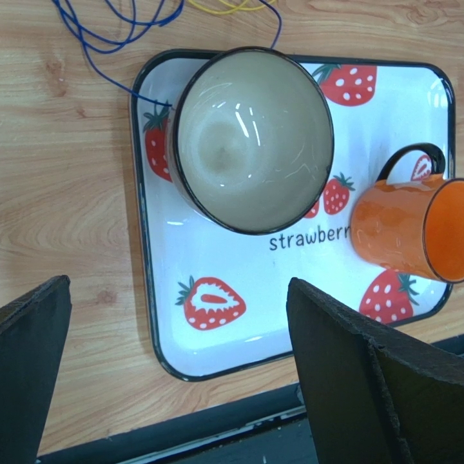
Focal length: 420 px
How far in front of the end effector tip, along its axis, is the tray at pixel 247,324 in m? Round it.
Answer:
roughly 0.10 metres
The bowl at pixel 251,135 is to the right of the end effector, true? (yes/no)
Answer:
yes
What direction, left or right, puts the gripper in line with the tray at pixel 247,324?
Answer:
right
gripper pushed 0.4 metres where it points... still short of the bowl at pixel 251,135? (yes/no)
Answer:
no
